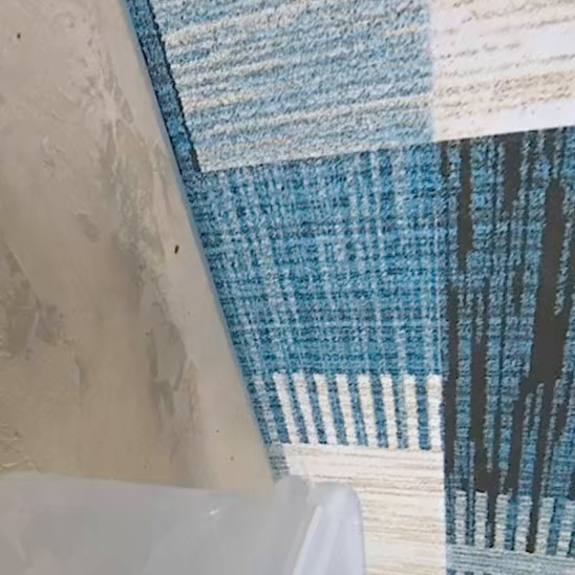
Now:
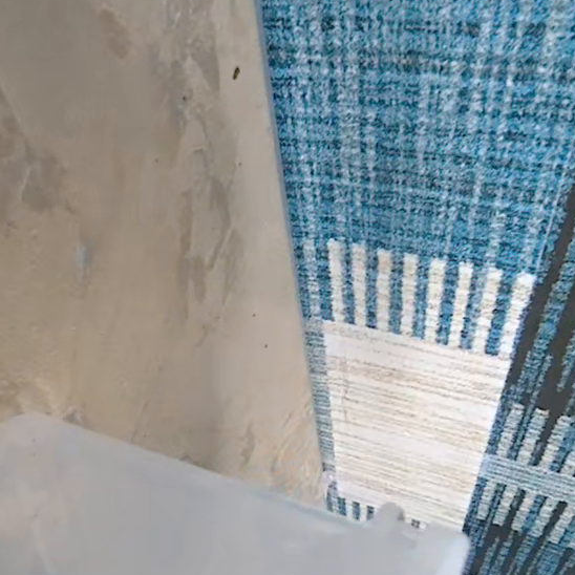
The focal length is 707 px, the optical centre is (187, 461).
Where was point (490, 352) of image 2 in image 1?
[424, 447]
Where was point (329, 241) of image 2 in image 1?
[274, 375]
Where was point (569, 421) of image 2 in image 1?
[506, 498]
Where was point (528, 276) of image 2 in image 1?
[435, 377]
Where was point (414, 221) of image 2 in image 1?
[337, 347]
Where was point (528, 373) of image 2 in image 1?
[460, 460]
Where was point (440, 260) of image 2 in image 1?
[364, 375]
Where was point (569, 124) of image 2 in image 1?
[430, 256]
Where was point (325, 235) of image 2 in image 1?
[270, 370]
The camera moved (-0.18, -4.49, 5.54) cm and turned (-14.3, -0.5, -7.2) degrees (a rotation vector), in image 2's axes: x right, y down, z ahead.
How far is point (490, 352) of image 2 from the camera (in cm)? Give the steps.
Match in image 1: (424, 447)
Lens distortion: small, but non-square pixels can throw off triangulation
Depth by eye ≈ 39.3 cm
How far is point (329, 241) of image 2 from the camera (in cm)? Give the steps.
Match in image 1: (274, 375)
Lens distortion: small, but non-square pixels can throw off triangulation
Depth by eye ≈ 37.6 cm
